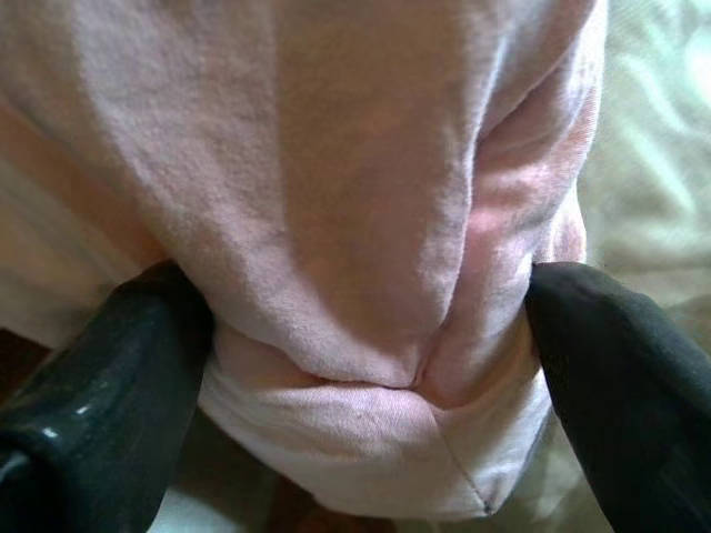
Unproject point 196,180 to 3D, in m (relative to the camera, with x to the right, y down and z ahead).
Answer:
(-0.022, -0.011, 0.061)

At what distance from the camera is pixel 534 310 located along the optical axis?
0.287 ft

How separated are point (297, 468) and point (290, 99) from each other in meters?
0.081

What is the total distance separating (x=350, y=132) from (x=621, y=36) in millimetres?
95

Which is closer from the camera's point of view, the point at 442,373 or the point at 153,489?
the point at 153,489

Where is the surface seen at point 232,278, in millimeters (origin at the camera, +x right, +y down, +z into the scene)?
(-18, 2, 67)

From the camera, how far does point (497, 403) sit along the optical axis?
0.092 m

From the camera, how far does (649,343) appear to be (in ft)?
0.202

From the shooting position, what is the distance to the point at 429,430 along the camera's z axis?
0.306 feet

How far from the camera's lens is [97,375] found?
5.6 centimetres

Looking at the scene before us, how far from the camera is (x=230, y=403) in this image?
0.096m

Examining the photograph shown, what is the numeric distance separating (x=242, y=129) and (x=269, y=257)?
0.019 m

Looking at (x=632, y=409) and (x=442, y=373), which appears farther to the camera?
(x=442, y=373)

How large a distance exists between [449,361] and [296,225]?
0.042 metres

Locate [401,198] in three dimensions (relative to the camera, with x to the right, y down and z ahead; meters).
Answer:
(0.007, -0.009, 0.066)

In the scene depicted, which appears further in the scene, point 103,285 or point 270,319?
point 103,285

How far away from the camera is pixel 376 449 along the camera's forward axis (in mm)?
92

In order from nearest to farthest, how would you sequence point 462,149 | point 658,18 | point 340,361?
point 462,149, point 340,361, point 658,18

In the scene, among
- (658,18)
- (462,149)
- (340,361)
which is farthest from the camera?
(658,18)

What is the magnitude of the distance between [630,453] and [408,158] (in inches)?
2.09

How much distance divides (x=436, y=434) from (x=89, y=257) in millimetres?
80

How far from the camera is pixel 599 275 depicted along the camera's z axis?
0.264 feet

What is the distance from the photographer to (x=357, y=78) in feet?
0.193
